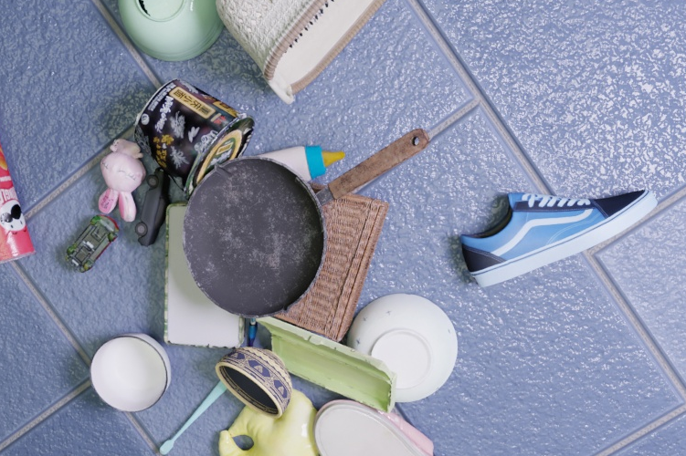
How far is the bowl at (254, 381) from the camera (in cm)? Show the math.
Edge pixels: (223, 356), (286, 408)
Actual span ≈ 11.3 cm
Span in pixels = √((286 - 223)² + (408 - 356)²) = 82 px
Focal length ≈ 840 px
Depth = focal length × actual span / span in pixels = 840 × 11.3 / 82 = 115.8 cm
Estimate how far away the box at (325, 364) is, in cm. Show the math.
Edge pixels: (257, 321), (393, 377)
Actual span ≈ 19.6 cm
Span in pixels = √((393 - 257)² + (377 - 321)²) = 147 px
Depth = focal length × actual span / span in pixels = 840 × 19.6 / 147 = 112.0 cm
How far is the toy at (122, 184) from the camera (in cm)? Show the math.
Edge pixels: (122, 138), (105, 214)
Actual span ≈ 10.9 cm
Span in pixels = √((122 - 105)² + (214 - 138)²) = 78 px
Depth = focal length × actual span / span in pixels = 840 × 10.9 / 78 = 117.4 cm
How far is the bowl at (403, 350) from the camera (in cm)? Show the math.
Edge pixels: (371, 301), (441, 386)
Actual span ≈ 15.1 cm
Span in pixels = √((441 - 371)² + (386 - 301)²) = 110 px
Depth = focal length × actual span / span in pixels = 840 × 15.1 / 110 = 115.3 cm
